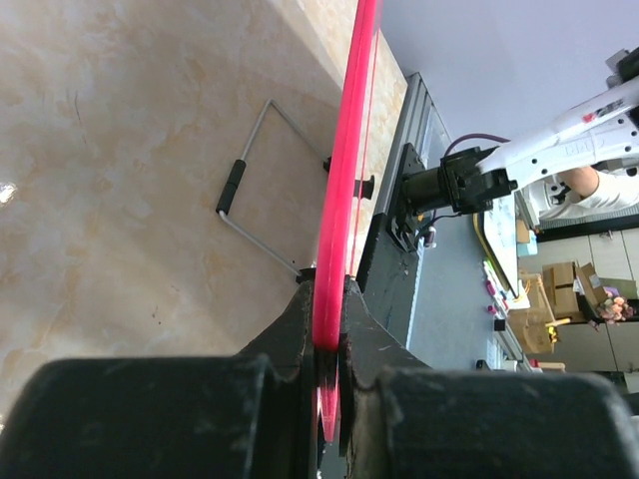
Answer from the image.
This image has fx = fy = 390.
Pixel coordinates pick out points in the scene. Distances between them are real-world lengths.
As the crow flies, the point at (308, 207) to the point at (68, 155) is 0.23 metres.
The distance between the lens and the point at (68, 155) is 0.23 metres.
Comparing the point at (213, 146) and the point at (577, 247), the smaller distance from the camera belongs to the point at (213, 146).
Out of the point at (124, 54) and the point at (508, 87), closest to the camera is the point at (124, 54).
